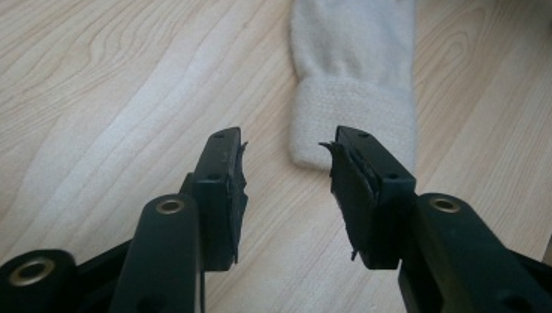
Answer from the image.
Operator: Compute the depth of point 190,159 in camera coordinates. Measure in mm.
Robot: 171 mm
Operator: Is point 462,84 or is point 400,190 the farther one from the camera?
Robot: point 462,84
Operator: From the camera's point of view, is point 524,137 more than 500 mm away? Reply YES or NO.
Robot: NO
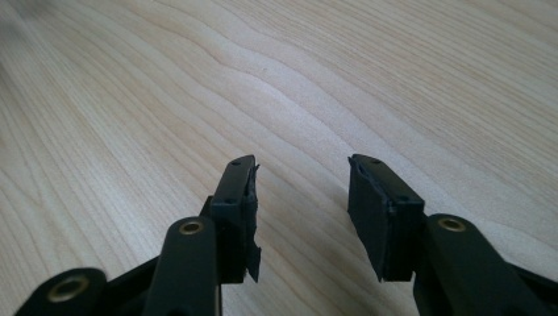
Operator: Compute the depth of point 252,291 in camera coordinates. Measure in mm.
Robot: 106 mm
Operator: Is point 149,202 or is point 78,94 the farther one from the camera?
Robot: point 78,94
Operator: From the camera's point of view, is point 348,295 more than 200 mm away? Reply YES or NO.
Robot: NO
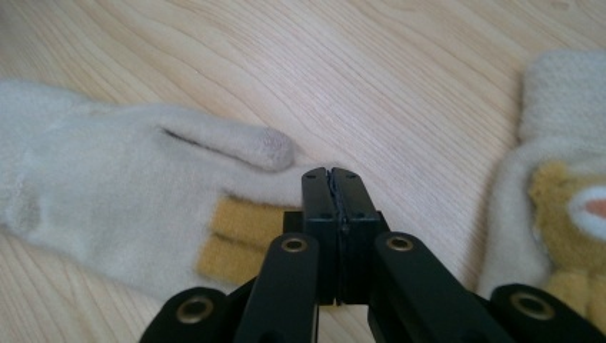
Operator: Compute the depth of point 512,197 in camera coordinates. Measure in mm.
Robot: 139 mm
Operator: Is point 127,202 or is point 346,29 the farther one from the camera?
Robot: point 346,29
Operator: From the camera's point of view, is point 242,182 more than 56 mm away? Reply YES or NO.
Robot: YES
